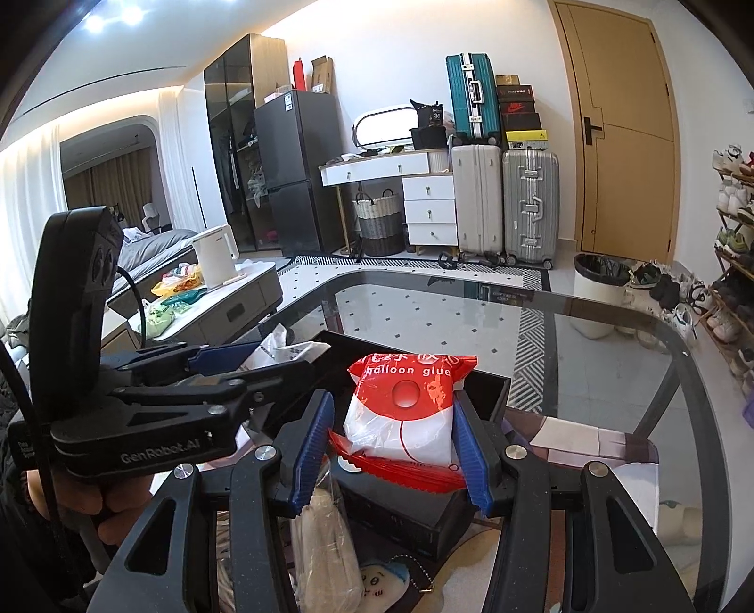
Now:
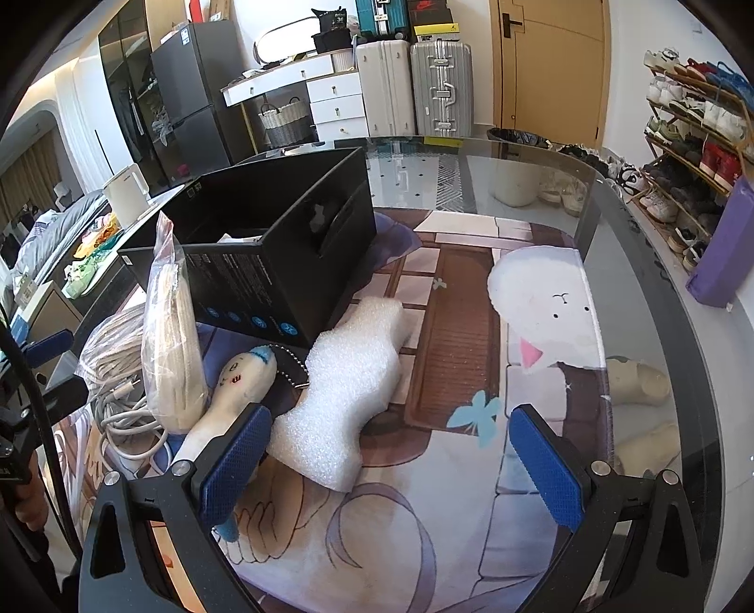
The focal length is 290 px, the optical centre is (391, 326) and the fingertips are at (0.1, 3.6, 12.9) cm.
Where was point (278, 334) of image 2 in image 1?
[412, 550]
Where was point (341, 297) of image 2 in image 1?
[466, 512]
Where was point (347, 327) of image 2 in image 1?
[481, 568]
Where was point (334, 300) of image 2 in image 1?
[460, 514]
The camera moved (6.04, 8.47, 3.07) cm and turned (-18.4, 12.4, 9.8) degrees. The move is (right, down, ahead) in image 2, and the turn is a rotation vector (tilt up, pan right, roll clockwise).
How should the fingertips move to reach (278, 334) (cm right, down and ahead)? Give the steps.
Same point in image 1: (412, 550)
Lens distortion: too large to triangulate
Estimated depth ~ 15.6 cm
Right of the camera ~ -6.4 cm
Down from the camera ~ 0.4 cm
From the fingertips = (right, down, depth) - fingertips = (-6.4, 0.4, 15.6) - (0.1, 3.6, 12.9) = (-6.5, -3.2, 2.7) cm
Between the fingers? no
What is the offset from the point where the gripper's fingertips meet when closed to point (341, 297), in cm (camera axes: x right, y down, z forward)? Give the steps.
Same point in image 1: (466, 512)
Lens distortion: too large to triangulate
Estimated depth ~ 18.1 cm
Right of the camera = (x - centre x) * depth / focal length = (341 - 391) * 18.1 / 290 = -3.1 cm
Down from the camera = (y - centre y) * depth / focal length = (297 - 326) * 18.1 / 290 = -1.8 cm
From the fingertips = (right, down, depth) - fingertips = (-3.1, -1.8, 18.1) - (0.1, 3.6, 12.9) = (-3.2, -5.4, 5.2) cm
Between the fingers? no
